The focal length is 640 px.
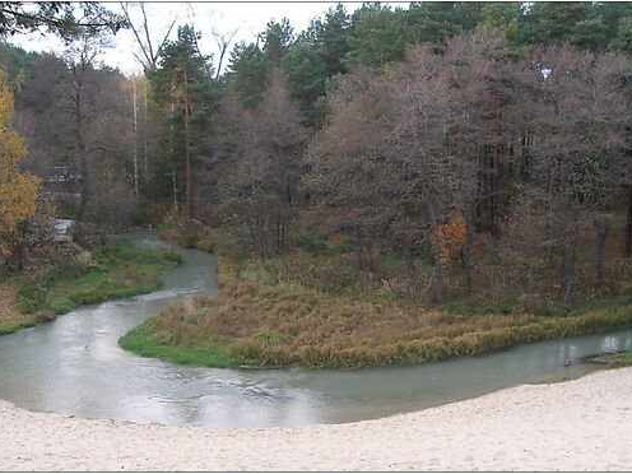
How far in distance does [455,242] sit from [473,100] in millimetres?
5692

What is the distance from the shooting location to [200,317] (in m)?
22.3

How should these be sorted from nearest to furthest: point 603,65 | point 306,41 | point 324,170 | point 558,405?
point 558,405 < point 603,65 < point 324,170 < point 306,41

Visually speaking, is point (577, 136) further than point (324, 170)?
No

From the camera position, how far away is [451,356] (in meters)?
19.4

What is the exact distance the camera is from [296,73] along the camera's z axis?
40605mm

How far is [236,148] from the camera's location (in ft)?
121

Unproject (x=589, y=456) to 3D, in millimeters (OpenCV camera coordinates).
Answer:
(4279, 3441, 10044)

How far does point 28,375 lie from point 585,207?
64.5 feet

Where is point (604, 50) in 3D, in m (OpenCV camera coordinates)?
(13.10, -8.47, 29.12)

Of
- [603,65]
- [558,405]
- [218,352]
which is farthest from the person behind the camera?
[603,65]

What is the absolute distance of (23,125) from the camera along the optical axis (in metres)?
36.4

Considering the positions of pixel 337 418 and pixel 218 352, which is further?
pixel 218 352

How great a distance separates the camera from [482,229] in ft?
108

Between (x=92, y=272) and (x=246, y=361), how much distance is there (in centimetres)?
1475

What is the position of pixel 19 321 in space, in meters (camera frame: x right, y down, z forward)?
(-10.56, 3.02, 23.02)

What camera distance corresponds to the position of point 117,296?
27.9 m

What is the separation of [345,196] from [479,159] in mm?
7708

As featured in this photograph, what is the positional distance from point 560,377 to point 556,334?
4132 millimetres

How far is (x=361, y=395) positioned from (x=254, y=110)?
2782cm

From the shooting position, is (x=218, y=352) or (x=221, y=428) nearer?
(x=221, y=428)

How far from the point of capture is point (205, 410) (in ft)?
50.6

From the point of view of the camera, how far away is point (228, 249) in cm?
3660
